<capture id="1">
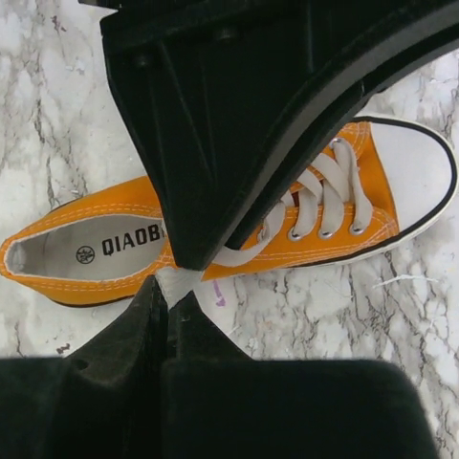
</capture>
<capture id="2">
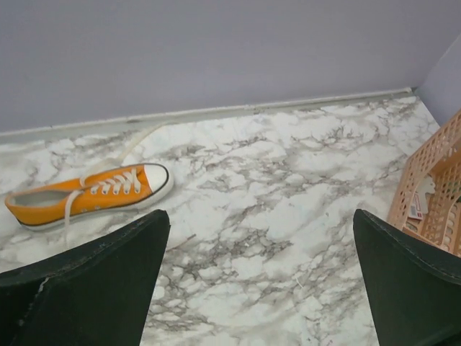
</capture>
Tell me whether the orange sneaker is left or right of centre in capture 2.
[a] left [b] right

[a]

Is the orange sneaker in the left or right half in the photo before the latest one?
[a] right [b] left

[a]

